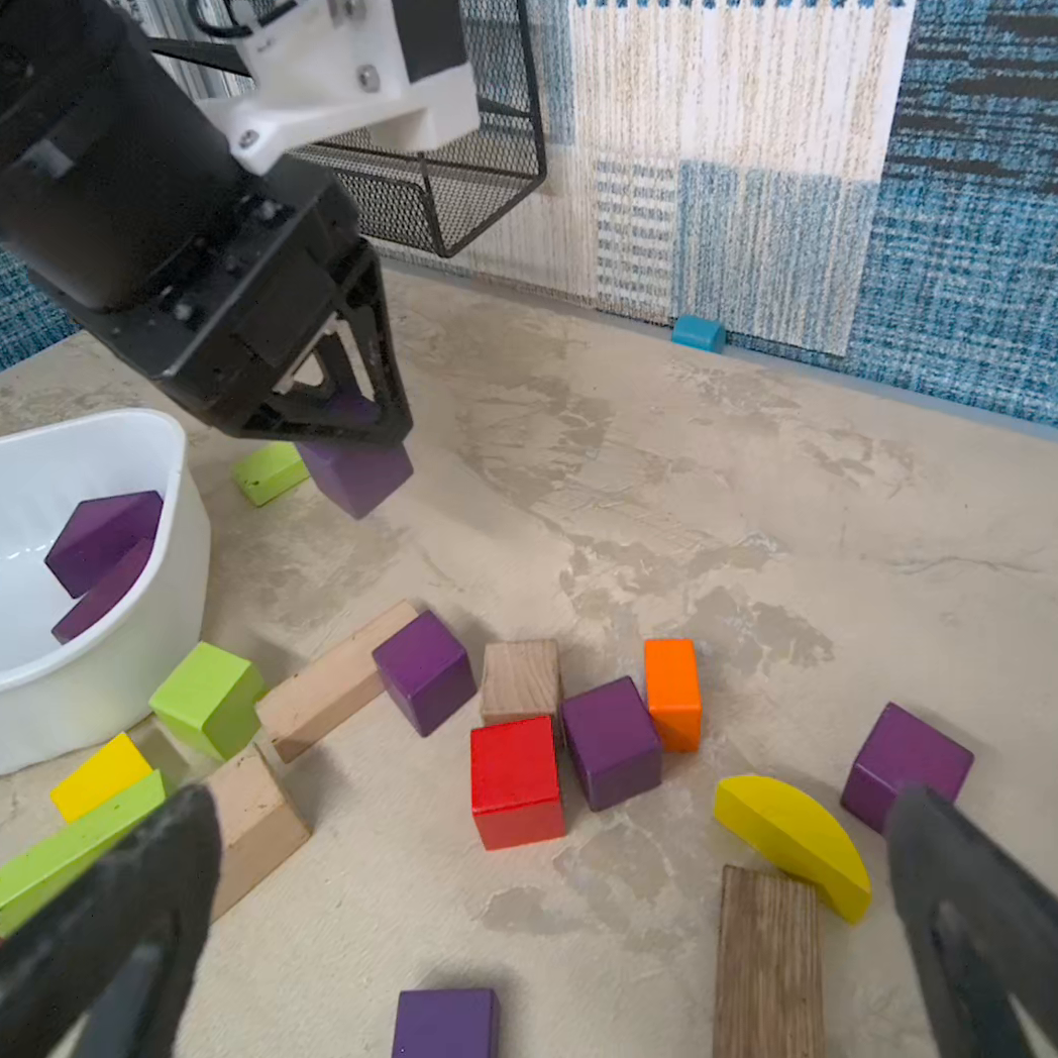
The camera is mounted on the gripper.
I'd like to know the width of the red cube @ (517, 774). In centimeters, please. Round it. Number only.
3

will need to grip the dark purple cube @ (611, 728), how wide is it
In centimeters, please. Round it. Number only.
3

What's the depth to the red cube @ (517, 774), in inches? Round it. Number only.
9

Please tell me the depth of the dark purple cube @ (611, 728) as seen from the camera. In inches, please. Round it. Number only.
10

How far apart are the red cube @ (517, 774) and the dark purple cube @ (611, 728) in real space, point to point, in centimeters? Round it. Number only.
4

